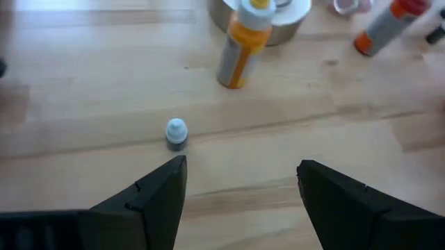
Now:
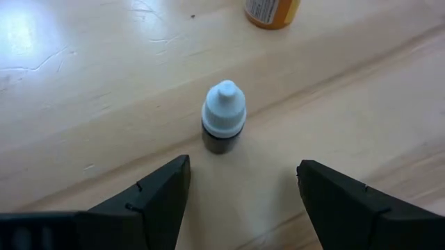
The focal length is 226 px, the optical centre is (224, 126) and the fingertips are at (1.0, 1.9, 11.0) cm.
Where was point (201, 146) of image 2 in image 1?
[164, 145]
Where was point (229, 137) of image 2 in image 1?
[176, 143]
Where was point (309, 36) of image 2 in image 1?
[250, 98]
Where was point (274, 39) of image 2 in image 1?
[230, 95]
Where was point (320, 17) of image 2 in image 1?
[262, 88]
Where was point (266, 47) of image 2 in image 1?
[224, 98]
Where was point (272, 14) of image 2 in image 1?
[229, 80]
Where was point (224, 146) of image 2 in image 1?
[177, 148]
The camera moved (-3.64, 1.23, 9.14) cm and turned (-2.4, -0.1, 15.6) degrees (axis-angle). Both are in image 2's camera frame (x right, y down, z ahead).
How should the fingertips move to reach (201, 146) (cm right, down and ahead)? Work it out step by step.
In image 1: (164, 145)
Lens distortion: small
With the camera's turn undone = (164, 145) rotated by (2.4, 0.1, -15.6) degrees = (171, 151)
Parallax in x = 171 − 201 = -30 px
Pixels from centre = 171 − 224 = -53 px
Depth = (focal length × move right − pixels from centre × move ahead) / parallax = (226 × (-3.64) − (-53) × 9.14) / (-30) = (-822.64 − (-484.42)) / (-30) = -338.22 / (-30) = 11.3 cm
Right of the camera = (x − centre x) × depth / focal length = (201 − 224) × 11.3 / 226 = -1.2 cm
Down from the camera = (y − centre y) × depth / focal length = (146 − 126) × 11.3 / 226 = 1.0 cm
Offset = (right, down, depth) − fingertips = (-1.2, 1.0, 11.3) − (1.0, 1.9, 11.0) = (-2.2, -0.9, 0.3) cm
Between the fingers? maybe
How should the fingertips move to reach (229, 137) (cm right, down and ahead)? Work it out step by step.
In image 1: (176, 143)
Lens distortion: small
With the camera's turn undone = (176, 143) rotated by (2.4, 0.1, -15.6) degrees = (182, 146)
Parallax in x = 182 − 229 = -47 px
Pixels from centre = 182 − 224 = -42 px
Depth = (focal length × move right − pixels from centre × move ahead) / parallax = (226 × (-3.64) − (-42) × 9.14) / (-47) = (-822.64 − (-383.88)) / (-47) = -438.76 / (-47) = 9.3 cm
Right of the camera = (x − centre x) × depth / focal length = (229 − 224) × 9.3 / 226 = 0.2 cm
Down from the camera = (y − centre y) × depth / focal length = (137 − 126) × 9.3 / 226 = 0.5 cm
Offset = (right, down, depth) − fingertips = (0.2, 0.5, 9.3) − (1.0, 1.9, 11.0) = (-0.8, -1.4, -1.7) cm
Between the fingers? no
